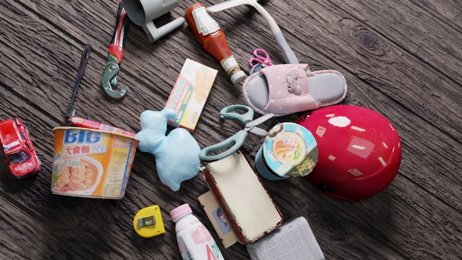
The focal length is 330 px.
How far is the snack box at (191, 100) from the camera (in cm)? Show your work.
Edge pixels: (201, 63), (175, 127)
True size ≈ 15.1 cm
Apparent size = √((201 − 175)² + (127 − 63)²) = 69 px
Depth = focal length × true size / apparent size = 330 × 15.1 / 69 = 72.2 cm
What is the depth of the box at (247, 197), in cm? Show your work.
Edge pixels: (221, 159), (264, 235)
True size ≈ 16.7 cm
Apparent size = √((264 − 221)² + (235 − 159)²) = 87 px
Depth = focal length × true size / apparent size = 330 × 16.7 / 87 = 63.3 cm
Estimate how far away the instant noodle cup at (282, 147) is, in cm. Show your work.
Edge pixels: (256, 154), (318, 154)
True size ≈ 12.7 cm
Apparent size = 318 − 256 = 62 px
Depth = focal length × true size / apparent size = 330 × 12.7 / 62 = 67.6 cm
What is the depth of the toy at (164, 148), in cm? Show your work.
Edge pixels: (144, 111), (191, 178)
True size ≈ 16.7 cm
Apparent size = √((191 − 144)² + (178 − 111)²) = 82 px
Depth = focal length × true size / apparent size = 330 × 16.7 / 82 = 67.2 cm
